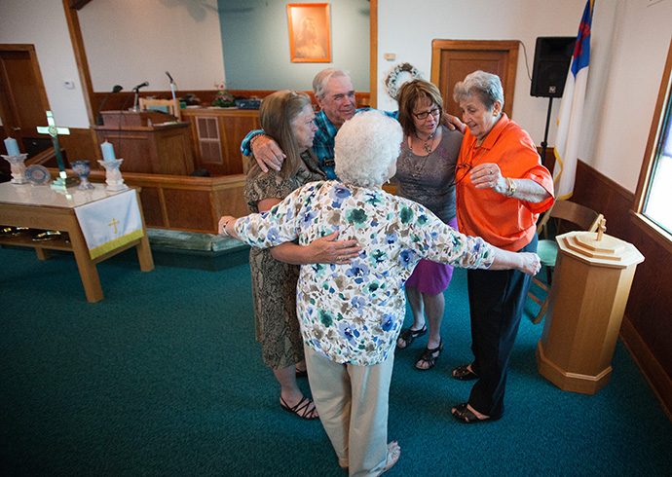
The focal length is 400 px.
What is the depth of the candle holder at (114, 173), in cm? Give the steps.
Edges: (110, 160), (115, 191)
True span ≈ 26.5 cm
Span in the image = sqrt((115 - 110)^2 + (191 - 160)^2) = 31 px
Depth = focal length * true span / span in the image = 400 * 26.5 / 31 = 341.9 cm
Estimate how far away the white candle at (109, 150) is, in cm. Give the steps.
Edges: (106, 140), (110, 161)
True span ≈ 18.2 cm
Span in the image = sqrt((110 - 106)^2 + (161 - 140)^2) = 21 px
Depth = focal length * true span / span in the image = 400 * 18.2 / 21 = 346.7 cm
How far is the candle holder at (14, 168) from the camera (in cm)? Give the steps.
Edges: (14, 155), (14, 183)
True span ≈ 26.2 cm
Span in the image = 183 - 155 = 28 px
Depth = focal length * true span / span in the image = 400 * 26.2 / 28 = 374.3 cm
